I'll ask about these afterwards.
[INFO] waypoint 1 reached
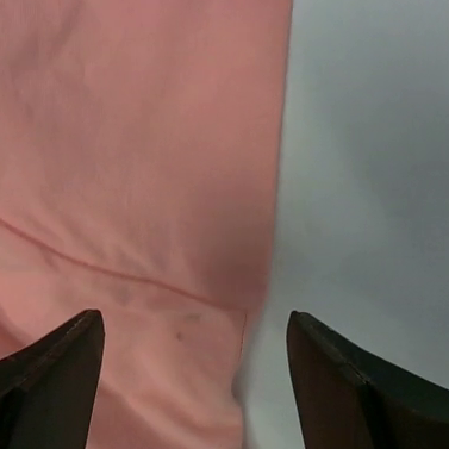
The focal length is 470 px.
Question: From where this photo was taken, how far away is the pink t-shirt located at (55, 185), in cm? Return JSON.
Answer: {"answer_cm": 18.9}

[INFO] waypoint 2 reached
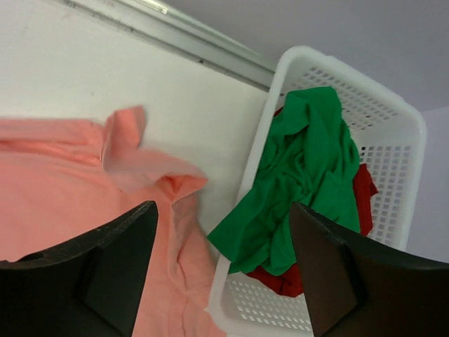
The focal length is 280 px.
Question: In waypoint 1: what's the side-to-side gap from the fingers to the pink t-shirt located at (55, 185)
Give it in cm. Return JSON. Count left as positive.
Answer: {"left_cm": 5.6}

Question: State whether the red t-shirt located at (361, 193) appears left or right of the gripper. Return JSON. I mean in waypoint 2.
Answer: {"answer": "right"}

